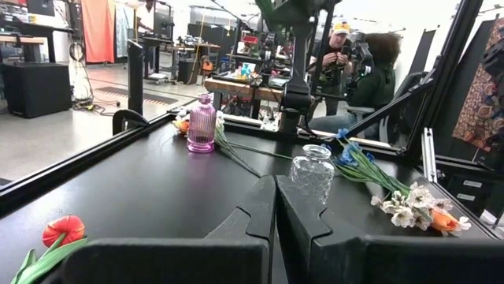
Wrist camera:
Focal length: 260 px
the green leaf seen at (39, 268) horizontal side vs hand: left
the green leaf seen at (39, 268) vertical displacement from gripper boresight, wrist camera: down 13.5 cm
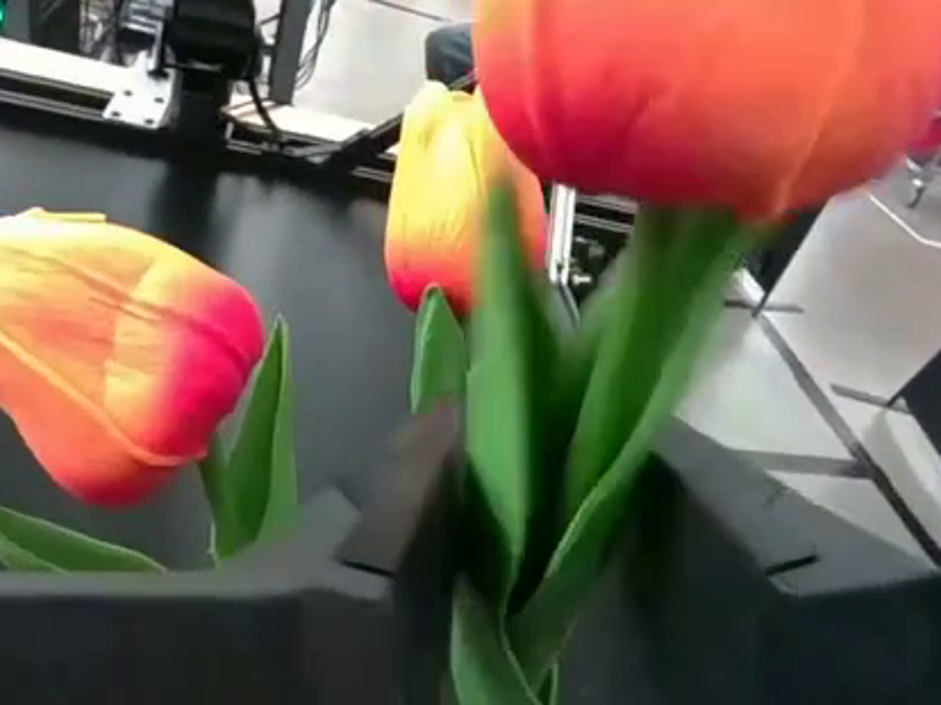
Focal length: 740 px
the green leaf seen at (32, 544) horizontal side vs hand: left
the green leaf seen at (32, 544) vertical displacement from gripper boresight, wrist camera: down 1.9 cm
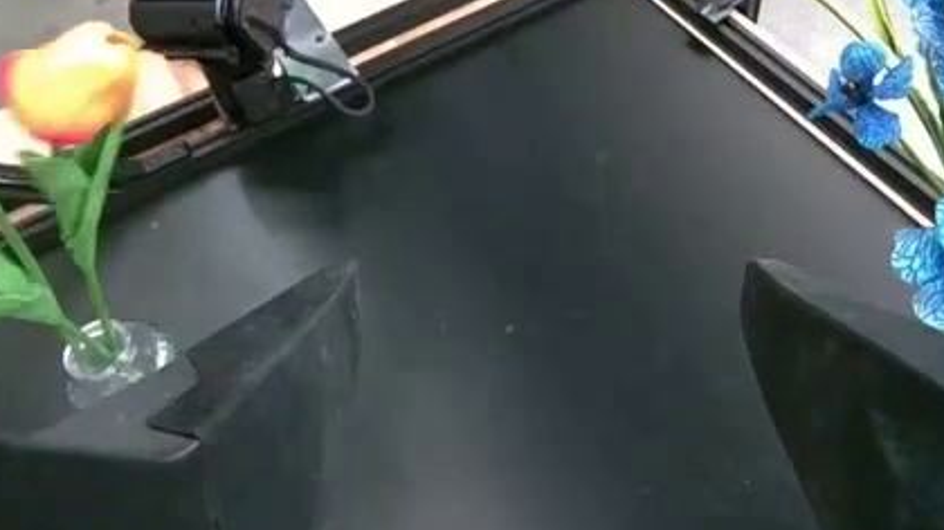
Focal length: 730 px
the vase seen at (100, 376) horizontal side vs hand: left
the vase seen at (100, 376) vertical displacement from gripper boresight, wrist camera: down 18.8 cm
